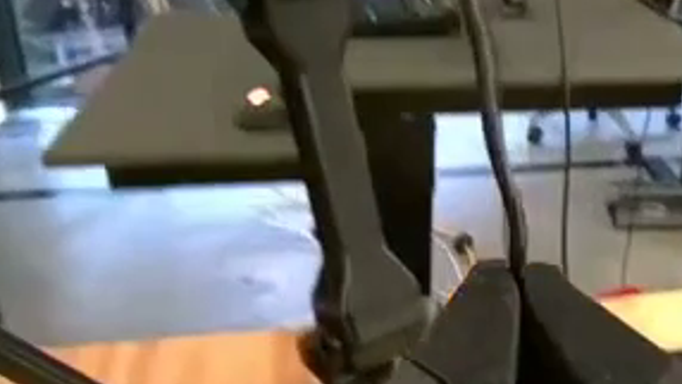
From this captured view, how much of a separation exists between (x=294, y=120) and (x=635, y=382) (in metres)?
0.511

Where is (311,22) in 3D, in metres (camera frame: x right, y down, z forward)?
(-0.019, -0.119, 0.545)

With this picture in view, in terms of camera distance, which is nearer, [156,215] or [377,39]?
[377,39]

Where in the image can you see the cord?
[475,17]

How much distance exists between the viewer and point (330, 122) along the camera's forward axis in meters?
0.568

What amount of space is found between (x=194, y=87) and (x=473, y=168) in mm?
1879

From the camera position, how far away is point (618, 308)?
788mm

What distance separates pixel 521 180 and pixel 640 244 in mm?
537

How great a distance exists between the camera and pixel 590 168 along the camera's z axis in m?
2.753

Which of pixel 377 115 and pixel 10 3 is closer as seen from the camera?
pixel 377 115

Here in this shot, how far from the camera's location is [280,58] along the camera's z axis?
55.1 centimetres

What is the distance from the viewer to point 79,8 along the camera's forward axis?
3.125 meters

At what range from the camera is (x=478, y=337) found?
0.080m

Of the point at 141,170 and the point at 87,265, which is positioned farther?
the point at 87,265

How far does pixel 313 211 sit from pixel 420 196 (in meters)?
0.344

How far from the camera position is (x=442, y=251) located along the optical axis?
7.613 ft

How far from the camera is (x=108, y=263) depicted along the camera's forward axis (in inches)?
92.97

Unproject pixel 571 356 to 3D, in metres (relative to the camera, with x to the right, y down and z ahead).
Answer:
(0.023, 0.016, 0.075)
